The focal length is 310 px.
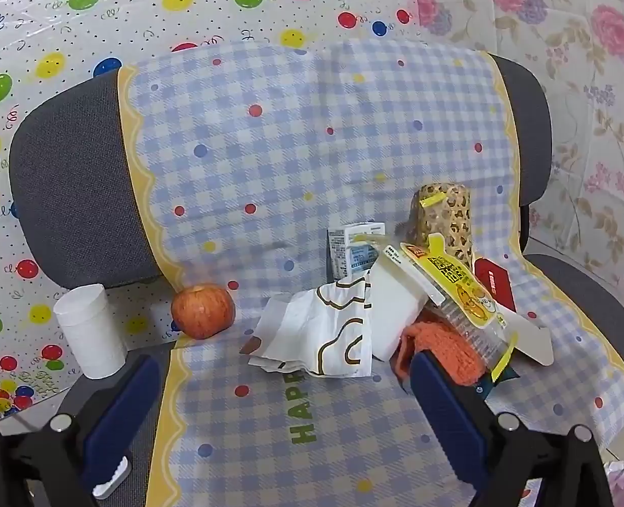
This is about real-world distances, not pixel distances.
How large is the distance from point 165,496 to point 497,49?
937 mm

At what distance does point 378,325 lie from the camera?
0.314 metres

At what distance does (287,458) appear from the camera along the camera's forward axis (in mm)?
232

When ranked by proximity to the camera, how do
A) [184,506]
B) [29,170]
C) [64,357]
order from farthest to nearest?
[64,357]
[29,170]
[184,506]

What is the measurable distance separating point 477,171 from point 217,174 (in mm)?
384

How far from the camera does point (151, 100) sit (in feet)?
0.988

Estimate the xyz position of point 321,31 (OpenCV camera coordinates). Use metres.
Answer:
(0.028, -0.441, 0.506)

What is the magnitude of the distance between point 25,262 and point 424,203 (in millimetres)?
628

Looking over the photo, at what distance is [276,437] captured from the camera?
0.825 ft

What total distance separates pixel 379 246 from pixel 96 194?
349 millimetres

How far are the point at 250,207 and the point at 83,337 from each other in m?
0.261

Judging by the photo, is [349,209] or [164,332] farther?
[164,332]

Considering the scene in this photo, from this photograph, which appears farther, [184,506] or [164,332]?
[164,332]

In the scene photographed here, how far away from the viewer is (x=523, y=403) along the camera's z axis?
0.244 m

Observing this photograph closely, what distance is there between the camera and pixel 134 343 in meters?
0.540

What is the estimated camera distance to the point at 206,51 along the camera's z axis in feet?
1.014

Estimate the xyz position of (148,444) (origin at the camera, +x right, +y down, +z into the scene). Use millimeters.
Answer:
(-164, 194, 242)

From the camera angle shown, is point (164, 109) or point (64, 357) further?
point (64, 357)

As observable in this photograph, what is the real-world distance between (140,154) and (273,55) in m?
0.197

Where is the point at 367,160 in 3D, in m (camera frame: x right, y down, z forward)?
(0.074, -0.123, 0.396)

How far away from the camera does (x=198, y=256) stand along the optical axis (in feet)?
1.229

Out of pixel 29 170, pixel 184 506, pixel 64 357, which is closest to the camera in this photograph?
pixel 184 506

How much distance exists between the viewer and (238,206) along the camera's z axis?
1.173 feet
